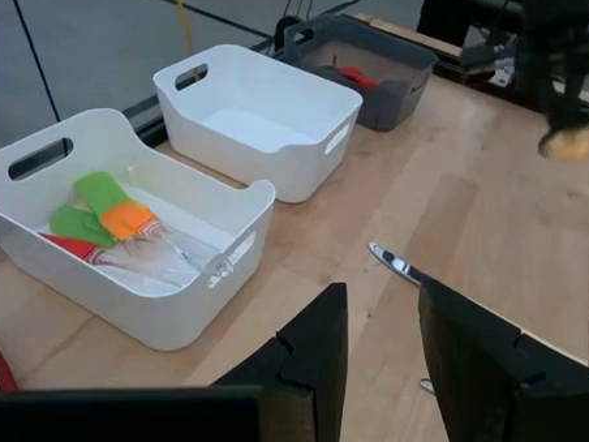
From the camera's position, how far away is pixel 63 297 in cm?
34.4

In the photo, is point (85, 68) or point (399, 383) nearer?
point (399, 383)

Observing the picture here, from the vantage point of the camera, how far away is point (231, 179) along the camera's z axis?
464 mm

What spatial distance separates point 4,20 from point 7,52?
16.85 inches

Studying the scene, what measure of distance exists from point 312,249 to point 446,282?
0.429 feet

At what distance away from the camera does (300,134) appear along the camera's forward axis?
0.53 m

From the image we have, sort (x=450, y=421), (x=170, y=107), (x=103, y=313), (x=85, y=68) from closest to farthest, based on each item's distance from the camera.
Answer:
(x=450, y=421) → (x=103, y=313) → (x=170, y=107) → (x=85, y=68)

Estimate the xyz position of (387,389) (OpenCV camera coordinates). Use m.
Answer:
(0.068, 0.122, 0.300)

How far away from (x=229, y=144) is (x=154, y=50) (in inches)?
97.34

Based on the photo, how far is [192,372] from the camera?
300mm

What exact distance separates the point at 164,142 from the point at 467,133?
40.9cm

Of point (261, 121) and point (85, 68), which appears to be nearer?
point (261, 121)

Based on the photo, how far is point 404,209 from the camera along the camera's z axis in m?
0.46

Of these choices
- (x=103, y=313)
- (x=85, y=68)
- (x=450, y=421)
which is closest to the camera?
(x=450, y=421)

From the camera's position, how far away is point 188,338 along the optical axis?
309mm

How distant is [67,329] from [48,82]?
7.448 feet

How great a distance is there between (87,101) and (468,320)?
236.0 cm

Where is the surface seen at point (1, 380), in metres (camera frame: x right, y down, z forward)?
(-0.179, 0.098, 0.279)

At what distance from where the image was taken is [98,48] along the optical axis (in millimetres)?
2520

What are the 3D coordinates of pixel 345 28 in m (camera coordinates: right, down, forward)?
(0.084, -0.312, 0.676)

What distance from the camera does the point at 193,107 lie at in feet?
1.67

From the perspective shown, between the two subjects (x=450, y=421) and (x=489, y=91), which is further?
(x=489, y=91)

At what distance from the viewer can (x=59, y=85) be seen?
86.72 inches
